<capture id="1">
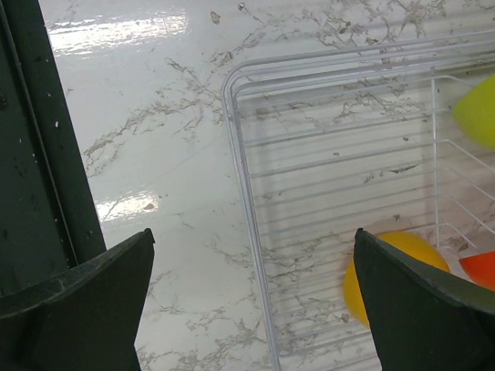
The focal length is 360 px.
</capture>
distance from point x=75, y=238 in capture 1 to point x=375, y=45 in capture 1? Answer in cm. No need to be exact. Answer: around 34 cm
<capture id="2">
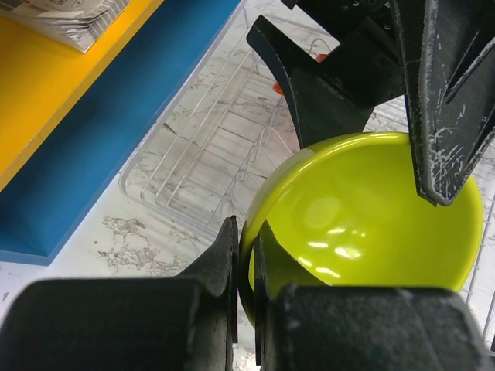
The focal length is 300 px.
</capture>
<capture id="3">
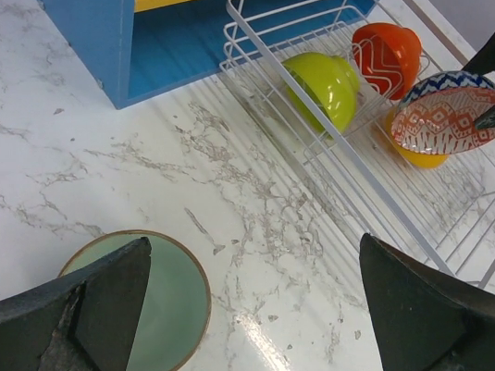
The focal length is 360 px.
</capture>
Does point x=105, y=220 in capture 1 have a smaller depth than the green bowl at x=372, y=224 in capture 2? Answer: nope
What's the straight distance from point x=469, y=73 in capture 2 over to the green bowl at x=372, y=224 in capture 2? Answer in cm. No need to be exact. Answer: around 9 cm
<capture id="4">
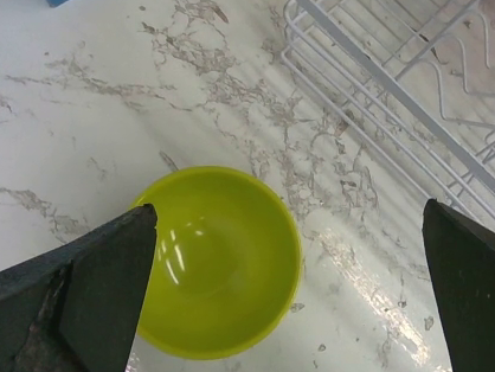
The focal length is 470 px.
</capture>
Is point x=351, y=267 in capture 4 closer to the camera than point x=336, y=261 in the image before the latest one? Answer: yep
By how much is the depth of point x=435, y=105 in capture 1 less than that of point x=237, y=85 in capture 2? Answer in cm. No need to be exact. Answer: 10 cm
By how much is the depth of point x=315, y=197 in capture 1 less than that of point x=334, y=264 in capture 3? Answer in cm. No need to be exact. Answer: 6 cm
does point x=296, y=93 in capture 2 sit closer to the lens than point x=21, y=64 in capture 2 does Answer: yep
